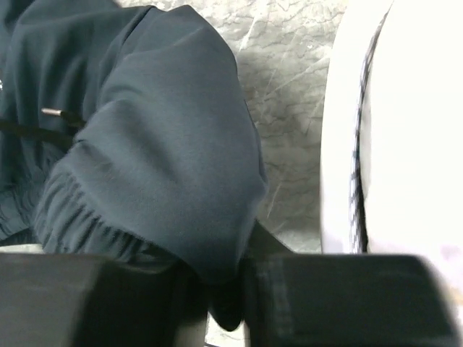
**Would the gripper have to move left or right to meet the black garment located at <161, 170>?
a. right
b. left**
b. left

